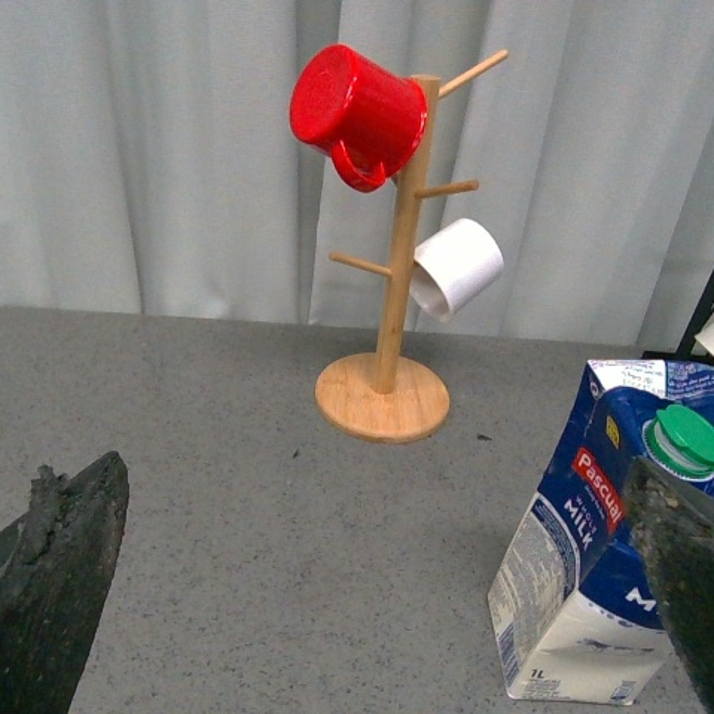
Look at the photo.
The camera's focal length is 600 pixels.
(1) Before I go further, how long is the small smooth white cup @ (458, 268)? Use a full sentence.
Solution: Based on the photo, the length of the small smooth white cup @ (458, 268) is estimated at 3.5 inches.
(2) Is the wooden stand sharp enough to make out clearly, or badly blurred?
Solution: Clear enough to make out
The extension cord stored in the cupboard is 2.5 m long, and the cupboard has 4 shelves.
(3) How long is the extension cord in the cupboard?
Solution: 2.5 m
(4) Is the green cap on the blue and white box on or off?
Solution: The green cap is on.
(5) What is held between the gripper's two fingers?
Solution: Nothing
